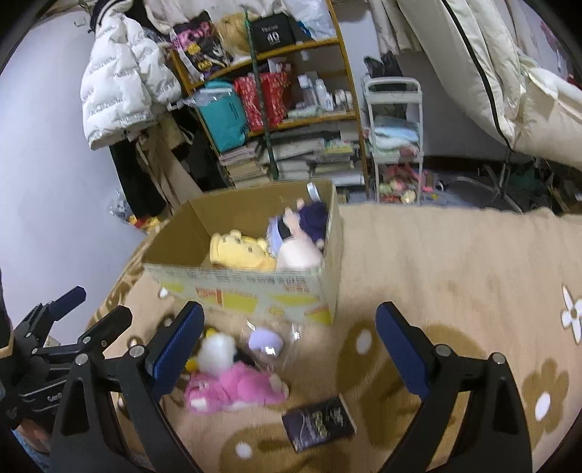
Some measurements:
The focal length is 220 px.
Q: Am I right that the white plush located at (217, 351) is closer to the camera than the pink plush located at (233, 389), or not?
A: Nope.
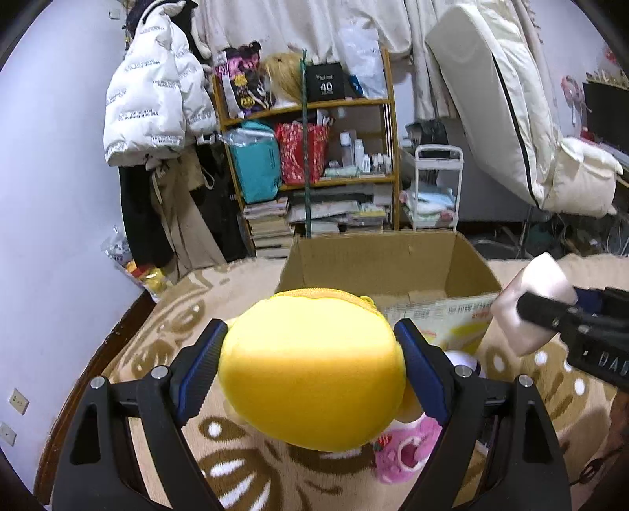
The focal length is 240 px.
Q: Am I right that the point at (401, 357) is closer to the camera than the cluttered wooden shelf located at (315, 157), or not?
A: Yep.
